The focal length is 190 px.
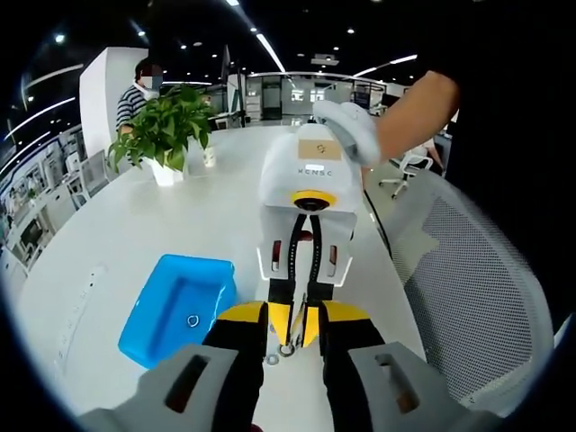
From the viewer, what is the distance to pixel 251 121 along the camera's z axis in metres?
5.43

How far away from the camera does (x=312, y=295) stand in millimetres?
150

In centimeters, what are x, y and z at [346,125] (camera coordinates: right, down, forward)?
(3.5, -5.7, 10.7)

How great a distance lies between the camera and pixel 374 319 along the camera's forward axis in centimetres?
21.1

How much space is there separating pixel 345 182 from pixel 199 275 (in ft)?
0.81

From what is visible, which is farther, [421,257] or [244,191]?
[244,191]

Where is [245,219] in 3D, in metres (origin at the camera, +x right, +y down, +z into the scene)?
(-0.099, 0.005, 0.402)

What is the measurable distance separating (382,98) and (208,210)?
5.38 m

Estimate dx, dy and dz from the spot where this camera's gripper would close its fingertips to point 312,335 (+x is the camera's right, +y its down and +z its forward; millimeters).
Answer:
(15, 46, 28)

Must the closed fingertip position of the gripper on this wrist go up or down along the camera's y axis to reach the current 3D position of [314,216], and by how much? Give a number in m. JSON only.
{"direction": "up", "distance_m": 0.059}

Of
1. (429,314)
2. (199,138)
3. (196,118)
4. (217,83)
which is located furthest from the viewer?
(217,83)

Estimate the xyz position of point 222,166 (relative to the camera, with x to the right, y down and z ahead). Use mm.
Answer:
(-270, -199, 697)

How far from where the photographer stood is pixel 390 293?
0.25 meters

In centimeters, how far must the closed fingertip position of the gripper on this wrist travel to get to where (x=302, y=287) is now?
15.3

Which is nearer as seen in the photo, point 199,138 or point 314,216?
point 314,216

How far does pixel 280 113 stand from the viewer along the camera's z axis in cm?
541.4

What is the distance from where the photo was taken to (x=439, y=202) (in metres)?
0.25

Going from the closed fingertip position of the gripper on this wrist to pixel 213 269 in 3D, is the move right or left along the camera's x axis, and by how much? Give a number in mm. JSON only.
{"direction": "left", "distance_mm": 109}

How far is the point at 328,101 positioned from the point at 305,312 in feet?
0.55

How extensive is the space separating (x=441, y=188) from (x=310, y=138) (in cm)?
27.9

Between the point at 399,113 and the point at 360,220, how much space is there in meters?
0.25

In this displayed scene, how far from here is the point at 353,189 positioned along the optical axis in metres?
0.11

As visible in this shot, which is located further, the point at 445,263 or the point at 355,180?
the point at 445,263

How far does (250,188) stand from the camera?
1.718ft

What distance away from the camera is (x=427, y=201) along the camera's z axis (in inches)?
10.74

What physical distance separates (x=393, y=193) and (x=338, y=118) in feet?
7.49

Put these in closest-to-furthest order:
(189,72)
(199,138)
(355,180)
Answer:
(355,180) < (199,138) < (189,72)
